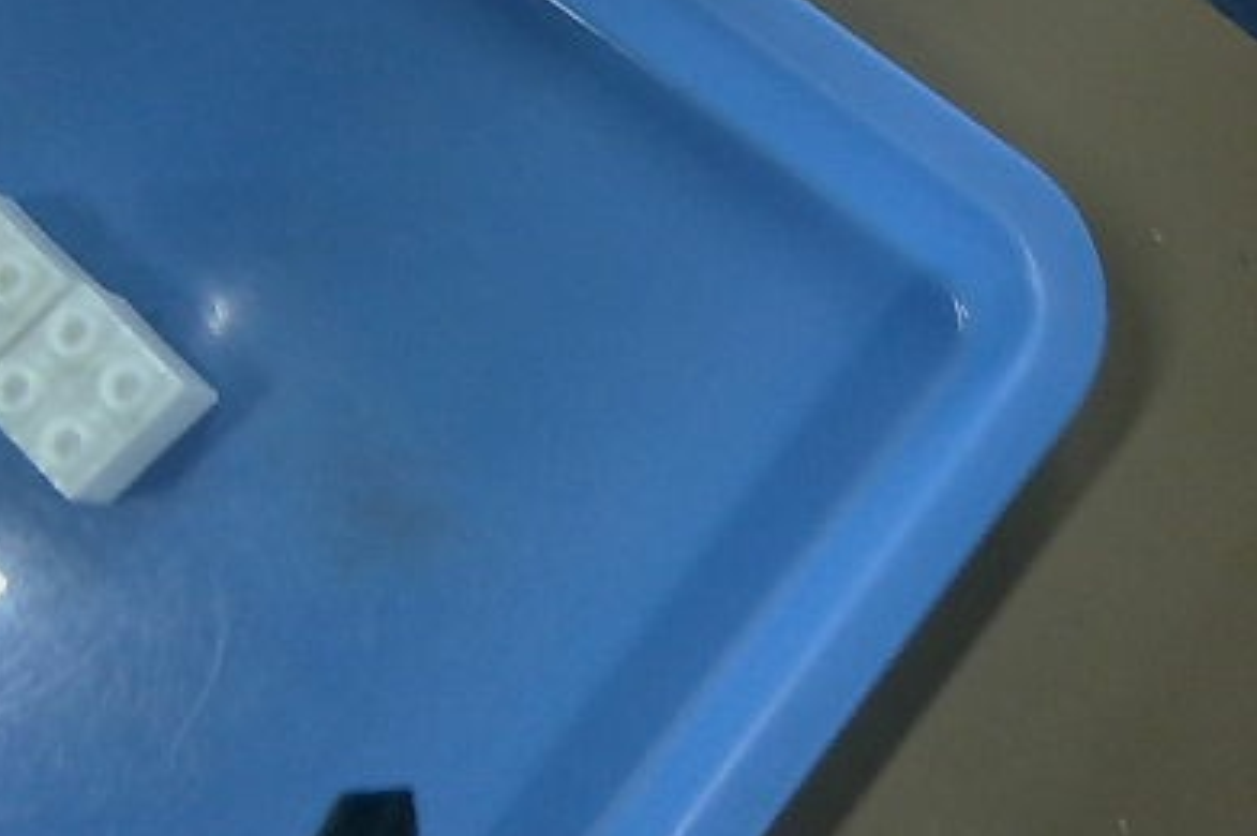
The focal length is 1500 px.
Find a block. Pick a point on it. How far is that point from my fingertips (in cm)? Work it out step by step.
Where the fingertips would meet: pixel (865, 818), depth ≈ 16.0 cm
Block: pixel (88, 390), depth ≈ 30.2 cm
Ahead = object depth − fingertip depth = 30.2 − 16.0 = 14.2 cm
Right of the fingertips ≈ -14.7 cm
Down from the fingertips ≈ -3.5 cm
Straight-line distance = √(ahead² + right² + down²) = √(14.2² + (-14.7)² + (-3.5)²) = 20.7 cm
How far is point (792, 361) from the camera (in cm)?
32.0
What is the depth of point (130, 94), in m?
0.33
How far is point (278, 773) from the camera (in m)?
0.31
